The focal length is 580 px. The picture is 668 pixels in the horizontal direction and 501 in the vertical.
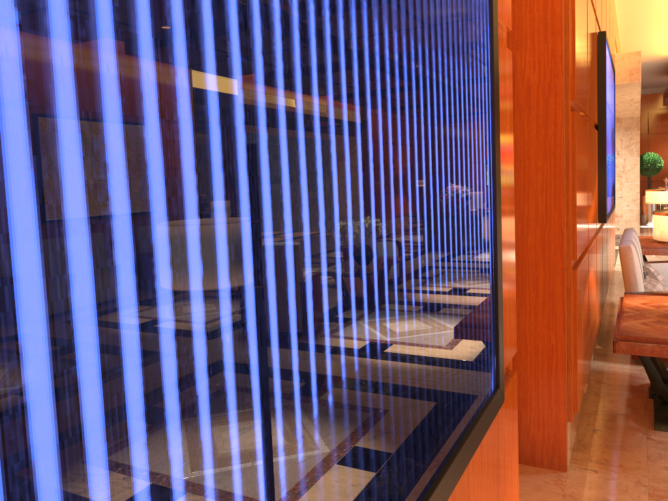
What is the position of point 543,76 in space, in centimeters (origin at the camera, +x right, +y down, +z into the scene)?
(103, -74, 285)

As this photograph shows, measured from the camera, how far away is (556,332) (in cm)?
293

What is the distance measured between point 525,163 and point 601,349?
2795 mm

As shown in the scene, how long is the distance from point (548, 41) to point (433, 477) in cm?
261

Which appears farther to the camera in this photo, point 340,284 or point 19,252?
point 340,284

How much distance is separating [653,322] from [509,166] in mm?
2716

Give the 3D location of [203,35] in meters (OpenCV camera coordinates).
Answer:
(-0.07, -0.11, 0.33)

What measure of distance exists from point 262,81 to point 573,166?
111 inches

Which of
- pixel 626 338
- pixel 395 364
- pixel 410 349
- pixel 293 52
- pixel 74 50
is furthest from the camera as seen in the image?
pixel 626 338

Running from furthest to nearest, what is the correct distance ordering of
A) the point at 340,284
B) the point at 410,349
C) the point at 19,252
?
the point at 410,349 > the point at 340,284 > the point at 19,252

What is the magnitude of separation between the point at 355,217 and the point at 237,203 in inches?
6.7

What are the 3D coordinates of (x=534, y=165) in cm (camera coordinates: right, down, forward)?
(101, -31, 291)

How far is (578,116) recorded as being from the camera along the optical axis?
9.78 ft

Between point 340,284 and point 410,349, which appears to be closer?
point 340,284

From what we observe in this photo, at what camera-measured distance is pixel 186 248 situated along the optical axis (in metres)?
0.32

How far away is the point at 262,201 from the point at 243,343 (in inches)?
3.7

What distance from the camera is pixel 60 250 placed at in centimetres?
25

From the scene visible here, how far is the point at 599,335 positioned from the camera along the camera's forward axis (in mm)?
5398

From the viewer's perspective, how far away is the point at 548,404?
2.98m

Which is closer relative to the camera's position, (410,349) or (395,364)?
(395,364)

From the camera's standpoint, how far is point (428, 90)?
690 millimetres

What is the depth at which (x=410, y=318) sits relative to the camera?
2.09 feet

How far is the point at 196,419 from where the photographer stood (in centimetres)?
33
